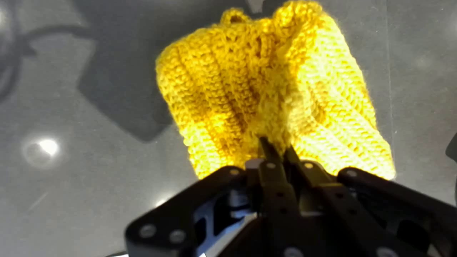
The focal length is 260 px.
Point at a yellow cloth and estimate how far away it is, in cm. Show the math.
Position in the image: (261, 77)
Endpoints: (183, 141), (362, 74)
Size in pixels = √((362 − 183)² + (141 − 74)²) = 191 px
Physical size ≈ 13.3 cm
Depth = focal length × physical size / size in pixels = 260 × 13.3 / 191 = 18.1 cm
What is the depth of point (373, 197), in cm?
10.9
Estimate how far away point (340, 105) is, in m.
0.174
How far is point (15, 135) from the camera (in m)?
0.246
